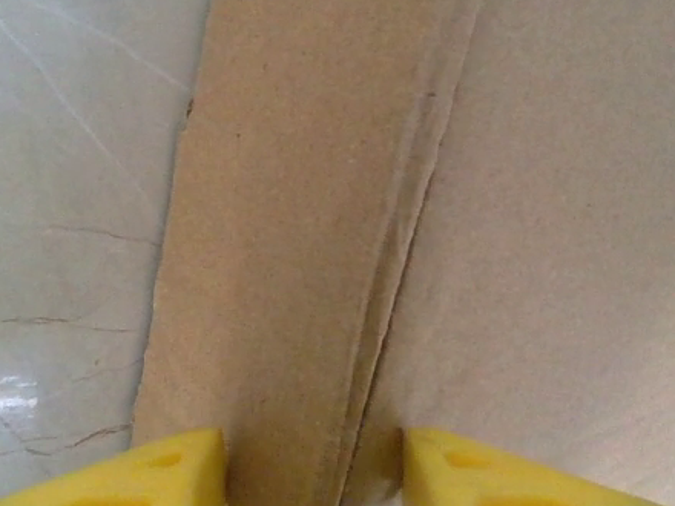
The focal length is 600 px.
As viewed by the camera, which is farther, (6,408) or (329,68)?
(6,408)

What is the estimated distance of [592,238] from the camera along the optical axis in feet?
0.39

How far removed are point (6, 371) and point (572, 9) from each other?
10.7cm

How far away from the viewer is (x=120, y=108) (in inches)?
3.85

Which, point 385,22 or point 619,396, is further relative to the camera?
point 619,396

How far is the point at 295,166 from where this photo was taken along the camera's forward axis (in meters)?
0.08

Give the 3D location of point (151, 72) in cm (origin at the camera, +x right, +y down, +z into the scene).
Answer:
(-3.1, -3.0, 9.9)

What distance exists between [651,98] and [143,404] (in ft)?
0.37

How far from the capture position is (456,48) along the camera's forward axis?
2.83 inches

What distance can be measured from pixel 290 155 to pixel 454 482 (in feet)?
0.16

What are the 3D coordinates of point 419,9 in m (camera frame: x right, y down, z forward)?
(0.010, -0.028, 0.070)

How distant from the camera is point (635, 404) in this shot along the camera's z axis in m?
0.17

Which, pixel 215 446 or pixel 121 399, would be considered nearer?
pixel 215 446

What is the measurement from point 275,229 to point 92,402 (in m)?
0.06

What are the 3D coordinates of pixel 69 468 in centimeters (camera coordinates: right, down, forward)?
(-5.2, 4.2, 11.5)

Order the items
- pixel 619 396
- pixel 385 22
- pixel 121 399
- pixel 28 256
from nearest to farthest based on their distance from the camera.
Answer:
pixel 385 22 → pixel 28 256 → pixel 121 399 → pixel 619 396

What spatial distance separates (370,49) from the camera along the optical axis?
75 mm

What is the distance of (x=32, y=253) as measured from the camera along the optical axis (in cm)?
9.6

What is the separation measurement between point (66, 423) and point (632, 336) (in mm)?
131

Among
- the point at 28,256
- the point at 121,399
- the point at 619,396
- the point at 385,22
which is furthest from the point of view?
the point at 619,396

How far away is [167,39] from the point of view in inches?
3.89

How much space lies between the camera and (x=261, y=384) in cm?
9.1
